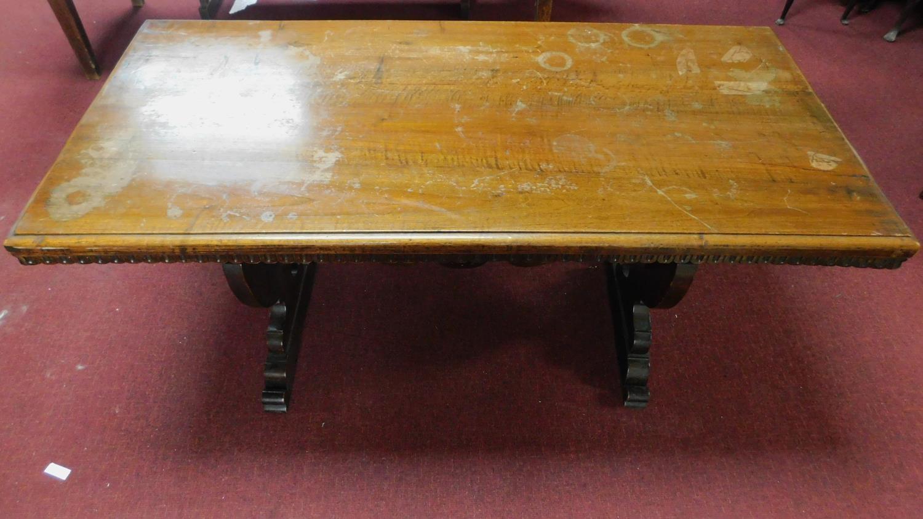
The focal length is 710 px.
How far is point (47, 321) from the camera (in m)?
1.702
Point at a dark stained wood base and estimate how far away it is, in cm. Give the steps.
Pixel: (298, 295)
Edge pixels: (243, 302), (682, 295)
Apparent size = √((682 − 243)² + (302 − 295)²) = 439 px
Real size ≈ 98.0 cm
Distance from the camera = focal length × real size ÷ apparent size = 710 × 98.0 ÷ 439 = 158.5 cm
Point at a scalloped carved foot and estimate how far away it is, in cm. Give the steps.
Pixel: (282, 319)
Edge pixels: (271, 265), (285, 411)
Apparent size = √((285 − 271)² + (411 − 265)²) = 147 px
Real size ≈ 32.4 cm
Distance from the camera = focal length × real size ÷ apparent size = 710 × 32.4 ÷ 147 = 156.5 cm
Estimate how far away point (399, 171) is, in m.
1.246
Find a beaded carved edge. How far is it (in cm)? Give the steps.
Pixel: (470, 260)
Edge pixels: (24, 260), (903, 260)
Apparent size = 903 − 24 = 879 px
Real size ≈ 144.2 cm
Distance from the camera = focal length × real size ÷ apparent size = 710 × 144.2 ÷ 879 = 116.5 cm
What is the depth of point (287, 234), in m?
1.139
